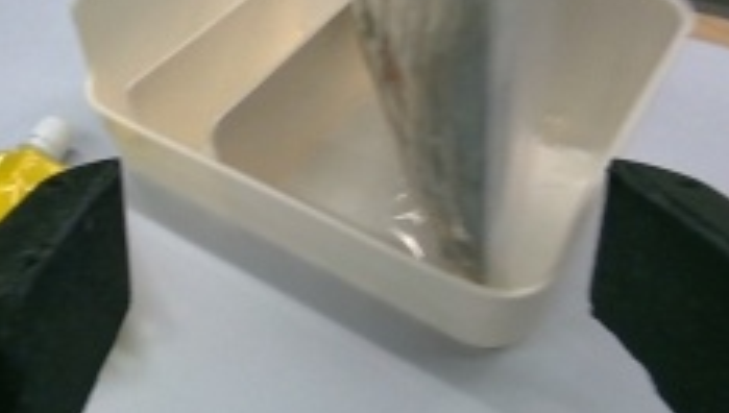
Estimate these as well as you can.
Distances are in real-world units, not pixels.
- What's the spatial distance between point <398, 236> and point <639, 298>? Round it.
- 21 centimeters
- What's the spatial distance between point <567, 267> and point <148, 402>? Round it.
- 18 centimeters
- What's the spatial distance between point <355, 223> and point <633, 395>? Round it.
- 13 centimeters
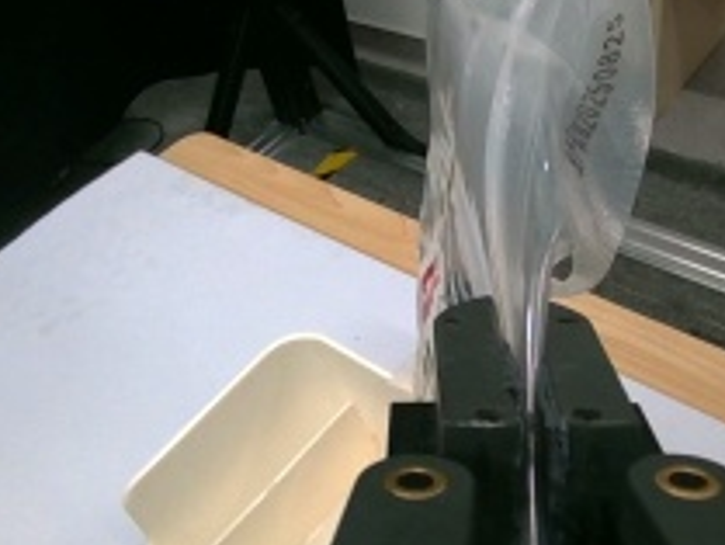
- What's the spatial distance between point <716, 331> and point <289, 137>? Round it.
- 106 centimeters
- What's the spatial distance between point <53, 137> and point <8, 53>? Round it.
- 20 centimeters
- What's the spatial distance between point <53, 310> and point <681, 157>? Round it.
- 124 centimeters
